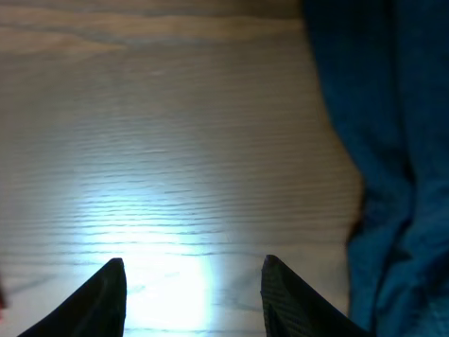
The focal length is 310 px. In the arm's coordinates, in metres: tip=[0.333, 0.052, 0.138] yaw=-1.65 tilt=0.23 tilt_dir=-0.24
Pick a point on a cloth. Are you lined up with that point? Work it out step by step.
Cloth: pixel (405, 51)
Going straight down, the gripper lands at: (185, 174)
Gap right in the image ≈ 0.151 m
Gap up in the image ≈ 0.090 m
Image right, in the arm's axes = (cos(yaw), sin(yaw)) = (cos(-1.65), sin(-1.65)) = (-0.079, -0.997)
Image up, in the arm's axes = (-sin(yaw), cos(yaw)) = (0.997, -0.079)
Move = gap right * image right + gap up * image up = 0.151 * (-0.079, -0.997) + 0.090 * (0.997, -0.079) = (0.078, -0.158) m
Goal = tip + move = (0.333, 0.052) + (0.078, -0.158) = (0.411, -0.106) m
Length of the move = sqrt(0.078^2 + (-0.158)^2) = 0.176 m
Lined up (within 0.02 m)? 0.176 >= 0.02, so no
